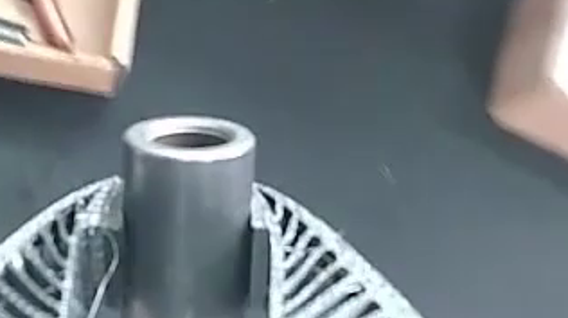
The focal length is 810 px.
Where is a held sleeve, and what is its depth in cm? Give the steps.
Pixel: (189, 290)
Opposite edges: (125, 252), (251, 254)
Apparent span = √((251 - 125)² + (254 - 252)²) = 126 px
Physical span ≈ 2.0 cm
Depth = focal length · physical span / apparent span = 810 · 2.0 / 126 = 12.9 cm
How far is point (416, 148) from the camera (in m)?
0.395
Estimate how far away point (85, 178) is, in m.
0.351
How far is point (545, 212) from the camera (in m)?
0.401
